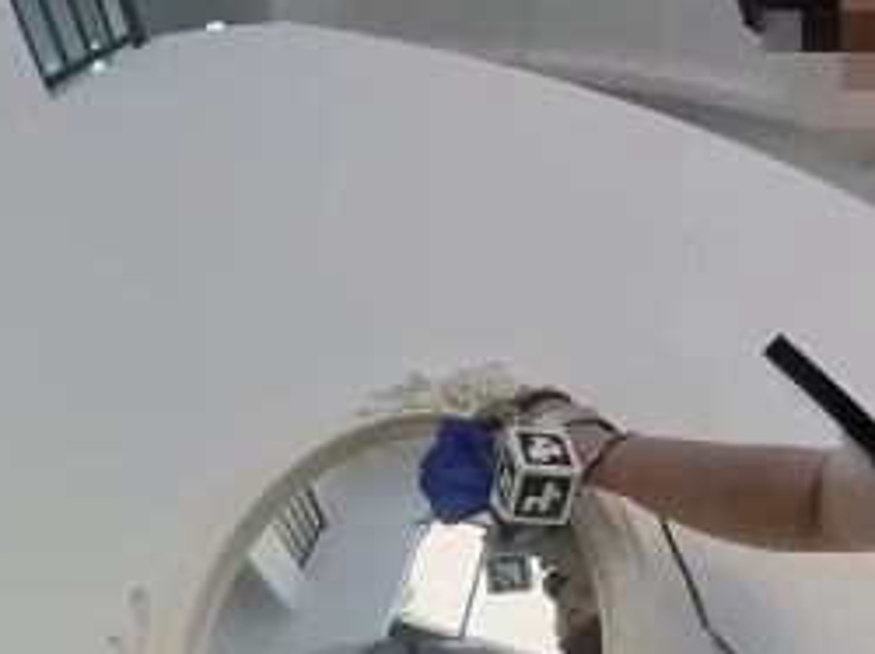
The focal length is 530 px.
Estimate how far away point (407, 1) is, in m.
4.082
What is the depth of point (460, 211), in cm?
108.0
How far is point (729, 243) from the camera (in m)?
0.965
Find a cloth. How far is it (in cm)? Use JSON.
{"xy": [453, 473], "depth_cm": 63.5}
